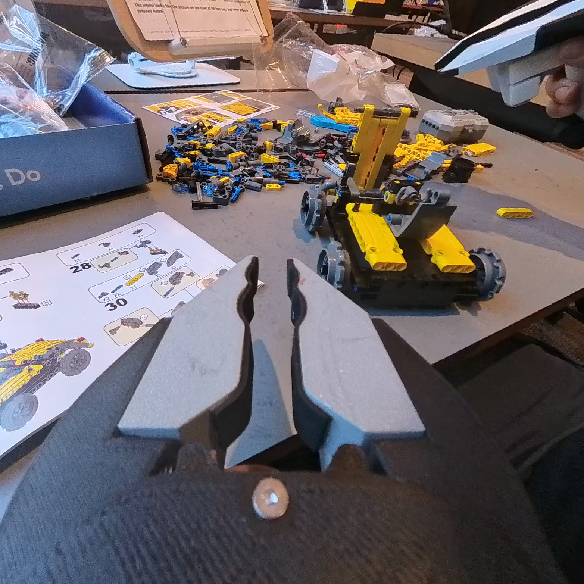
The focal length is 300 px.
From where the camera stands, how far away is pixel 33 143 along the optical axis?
20.3 cm

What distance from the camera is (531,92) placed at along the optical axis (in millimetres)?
268

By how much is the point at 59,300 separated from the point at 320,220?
19.5cm

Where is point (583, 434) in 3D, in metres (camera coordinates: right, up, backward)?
(0.208, -0.102, -0.231)

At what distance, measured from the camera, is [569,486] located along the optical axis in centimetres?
19.1

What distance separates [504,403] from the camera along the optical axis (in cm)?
28.2

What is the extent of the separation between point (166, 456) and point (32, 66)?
417 millimetres

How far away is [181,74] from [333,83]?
295 mm

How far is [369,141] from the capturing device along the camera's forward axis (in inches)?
10.70

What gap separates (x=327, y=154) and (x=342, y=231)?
193 millimetres

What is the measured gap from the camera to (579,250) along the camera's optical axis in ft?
1.041

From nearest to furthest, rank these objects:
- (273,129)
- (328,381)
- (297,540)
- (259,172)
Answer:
(297,540), (328,381), (259,172), (273,129)

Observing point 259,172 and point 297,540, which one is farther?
point 259,172

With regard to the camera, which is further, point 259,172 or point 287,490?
point 259,172

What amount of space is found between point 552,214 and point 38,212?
0.525 meters

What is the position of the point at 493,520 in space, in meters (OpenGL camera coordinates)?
(0.034, -0.038, -0.053)

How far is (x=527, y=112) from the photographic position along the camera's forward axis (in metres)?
0.587

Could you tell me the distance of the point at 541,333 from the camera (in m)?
1.181

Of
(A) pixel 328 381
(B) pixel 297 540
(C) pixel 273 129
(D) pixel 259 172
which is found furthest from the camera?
(C) pixel 273 129

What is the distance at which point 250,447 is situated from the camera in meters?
0.144

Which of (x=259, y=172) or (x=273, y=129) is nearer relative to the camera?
(x=259, y=172)

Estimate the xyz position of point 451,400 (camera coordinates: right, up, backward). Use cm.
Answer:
(3.7, -2.5, -7.3)

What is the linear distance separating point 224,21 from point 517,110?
56.4cm
